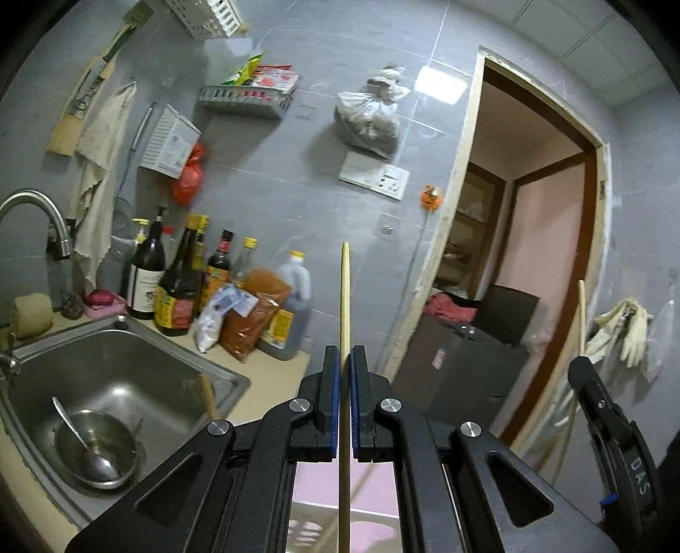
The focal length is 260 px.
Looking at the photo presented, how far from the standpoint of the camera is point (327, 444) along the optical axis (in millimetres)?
67

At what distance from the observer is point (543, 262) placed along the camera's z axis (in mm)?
1188

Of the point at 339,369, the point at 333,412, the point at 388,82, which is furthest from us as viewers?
the point at 388,82

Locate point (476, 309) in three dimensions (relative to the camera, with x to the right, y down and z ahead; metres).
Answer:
(0.961, 0.155, 1.676)

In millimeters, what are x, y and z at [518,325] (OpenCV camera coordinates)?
(945, 205, 1148)

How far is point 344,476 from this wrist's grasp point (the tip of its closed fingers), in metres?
0.06

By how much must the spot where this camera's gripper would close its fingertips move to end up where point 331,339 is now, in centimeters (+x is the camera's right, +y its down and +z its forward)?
(-2.6, 10.7, 56.4)

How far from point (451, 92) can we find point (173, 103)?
0.81m

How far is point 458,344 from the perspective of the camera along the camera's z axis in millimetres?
1063

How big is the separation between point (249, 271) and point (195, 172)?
1.043 ft

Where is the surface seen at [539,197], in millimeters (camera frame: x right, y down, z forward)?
(1355, -615, 1324)

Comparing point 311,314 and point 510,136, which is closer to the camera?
point 311,314

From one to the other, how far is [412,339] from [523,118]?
1734mm

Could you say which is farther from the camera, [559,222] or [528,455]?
[559,222]

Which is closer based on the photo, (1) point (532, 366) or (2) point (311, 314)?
(2) point (311, 314)

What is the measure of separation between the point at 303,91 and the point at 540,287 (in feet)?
4.86

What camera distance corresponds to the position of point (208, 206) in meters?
0.66

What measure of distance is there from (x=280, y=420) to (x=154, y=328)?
579mm

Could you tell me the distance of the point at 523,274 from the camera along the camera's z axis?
54.06 inches

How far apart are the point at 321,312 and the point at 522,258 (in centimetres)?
148.5

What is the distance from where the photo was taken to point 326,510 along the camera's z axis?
0.450 ft

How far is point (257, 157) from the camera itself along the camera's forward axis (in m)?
0.64

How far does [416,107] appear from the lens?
0.61 metres

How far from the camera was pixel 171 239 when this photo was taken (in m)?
0.59

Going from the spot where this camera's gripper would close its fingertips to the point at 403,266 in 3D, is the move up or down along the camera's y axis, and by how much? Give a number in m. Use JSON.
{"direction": "up", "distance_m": 0.089}

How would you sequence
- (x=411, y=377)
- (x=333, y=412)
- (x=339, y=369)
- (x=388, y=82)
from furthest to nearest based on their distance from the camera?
(x=411, y=377) → (x=388, y=82) → (x=339, y=369) → (x=333, y=412)

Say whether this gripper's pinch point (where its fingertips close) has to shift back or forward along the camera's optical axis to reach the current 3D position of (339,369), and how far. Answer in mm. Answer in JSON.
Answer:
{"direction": "back", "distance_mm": 18}
